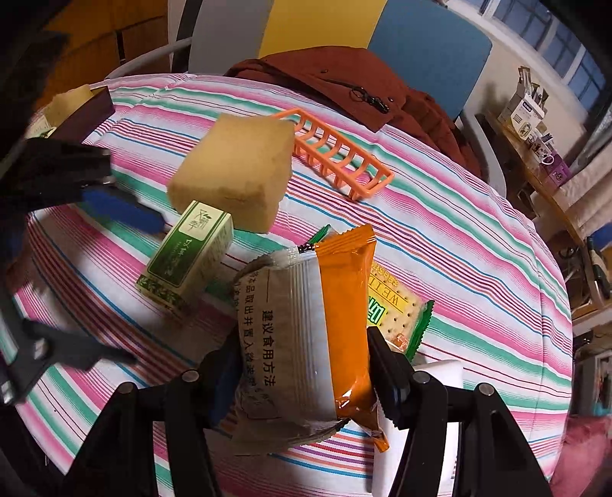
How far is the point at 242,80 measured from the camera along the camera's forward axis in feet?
0.957

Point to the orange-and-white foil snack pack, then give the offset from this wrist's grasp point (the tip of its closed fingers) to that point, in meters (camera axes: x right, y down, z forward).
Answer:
(306,329), offset (0.000, -0.011, -0.033)

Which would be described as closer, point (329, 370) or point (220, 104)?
point (329, 370)

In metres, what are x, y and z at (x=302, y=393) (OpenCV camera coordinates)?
(-0.001, 0.050, 0.085)

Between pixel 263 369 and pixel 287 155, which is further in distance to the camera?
pixel 287 155

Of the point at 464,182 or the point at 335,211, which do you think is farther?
the point at 464,182

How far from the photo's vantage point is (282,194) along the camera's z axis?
0.556 ft

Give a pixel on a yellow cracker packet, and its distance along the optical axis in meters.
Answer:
(394, 310), 0.152 meters

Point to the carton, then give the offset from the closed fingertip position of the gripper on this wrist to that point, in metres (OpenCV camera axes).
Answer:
(187, 256), offset (-0.070, -0.043, -0.002)

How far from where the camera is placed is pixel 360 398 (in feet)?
0.275

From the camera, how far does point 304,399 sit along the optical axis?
0.276 feet

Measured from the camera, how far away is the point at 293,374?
8.8 cm

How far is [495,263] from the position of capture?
21.5cm

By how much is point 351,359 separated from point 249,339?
4.5 centimetres

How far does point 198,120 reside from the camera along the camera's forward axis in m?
0.226

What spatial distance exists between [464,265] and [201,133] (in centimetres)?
31.9

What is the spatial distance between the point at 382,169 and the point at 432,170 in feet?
0.373

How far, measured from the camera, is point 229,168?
13.9cm

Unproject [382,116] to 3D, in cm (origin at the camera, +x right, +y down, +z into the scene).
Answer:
(10.7, -20.9, 26.1)

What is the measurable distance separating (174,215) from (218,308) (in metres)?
0.089
